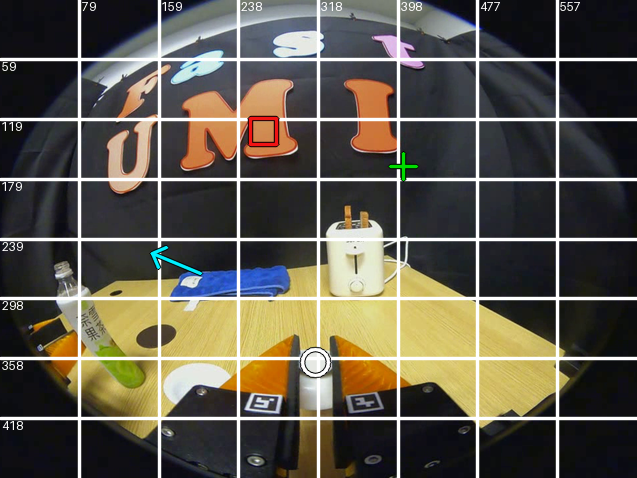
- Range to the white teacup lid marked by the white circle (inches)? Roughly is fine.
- approximately 4 in
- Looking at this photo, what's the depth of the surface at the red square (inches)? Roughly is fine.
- approximately 21 in
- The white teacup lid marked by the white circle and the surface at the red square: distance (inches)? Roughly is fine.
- approximately 25 in
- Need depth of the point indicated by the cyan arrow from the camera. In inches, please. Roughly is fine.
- approximately 23 in
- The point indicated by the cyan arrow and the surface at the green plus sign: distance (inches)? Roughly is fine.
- approximately 36 in
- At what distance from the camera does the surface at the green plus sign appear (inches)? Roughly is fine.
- approximately 23 in
